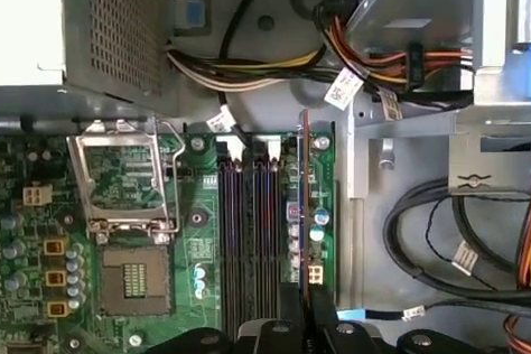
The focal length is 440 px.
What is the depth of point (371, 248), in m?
0.279
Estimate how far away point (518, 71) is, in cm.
11.3
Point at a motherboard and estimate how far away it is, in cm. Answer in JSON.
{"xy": [37, 291], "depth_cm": 26.0}
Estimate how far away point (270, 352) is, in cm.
10.4
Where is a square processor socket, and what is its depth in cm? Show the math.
Location: (133, 275)
Edges: (101, 281), (168, 281)
Size in the image = 168 - 101 = 67 px
Real size ~ 3.9 cm
Depth = focal length * real size / size in the image = 440 * 3.9 / 67 = 25.6 cm
